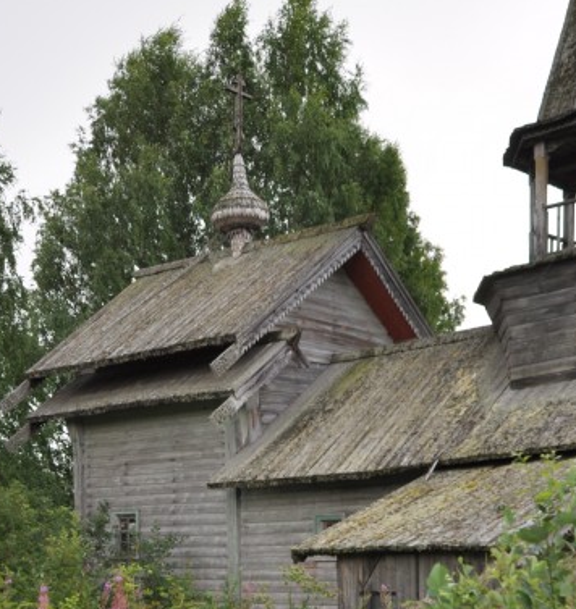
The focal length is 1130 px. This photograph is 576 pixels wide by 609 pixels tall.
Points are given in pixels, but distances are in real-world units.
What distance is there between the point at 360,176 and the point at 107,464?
547 inches

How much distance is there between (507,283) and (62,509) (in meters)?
7.73

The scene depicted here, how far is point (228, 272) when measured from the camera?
22154mm

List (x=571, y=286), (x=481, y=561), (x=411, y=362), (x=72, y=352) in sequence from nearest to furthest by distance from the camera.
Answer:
(x=481, y=561) → (x=571, y=286) → (x=411, y=362) → (x=72, y=352)

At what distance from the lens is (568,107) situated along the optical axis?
16080 mm

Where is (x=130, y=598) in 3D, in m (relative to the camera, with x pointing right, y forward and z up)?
(-1.62, 11.67, -3.02)

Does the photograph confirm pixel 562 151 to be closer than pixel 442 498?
No

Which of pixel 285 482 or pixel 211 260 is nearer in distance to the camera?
pixel 285 482

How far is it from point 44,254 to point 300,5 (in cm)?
1049

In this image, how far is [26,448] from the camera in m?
29.1

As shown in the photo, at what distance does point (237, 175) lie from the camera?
24.6 metres

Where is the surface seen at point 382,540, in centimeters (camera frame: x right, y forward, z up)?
(105, 1252, -262)

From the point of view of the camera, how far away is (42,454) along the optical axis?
29.4m

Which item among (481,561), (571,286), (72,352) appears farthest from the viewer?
(72,352)

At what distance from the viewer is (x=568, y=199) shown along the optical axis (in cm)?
1638

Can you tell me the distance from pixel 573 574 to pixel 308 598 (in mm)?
11973

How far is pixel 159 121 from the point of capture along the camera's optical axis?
3437 cm

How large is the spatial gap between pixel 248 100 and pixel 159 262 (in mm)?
5831

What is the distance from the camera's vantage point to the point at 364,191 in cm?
3161

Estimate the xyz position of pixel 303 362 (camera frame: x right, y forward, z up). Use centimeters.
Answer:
(27, 1954, -100)

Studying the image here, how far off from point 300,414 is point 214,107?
687 inches

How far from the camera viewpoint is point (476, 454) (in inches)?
570

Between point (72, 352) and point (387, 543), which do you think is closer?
point (387, 543)
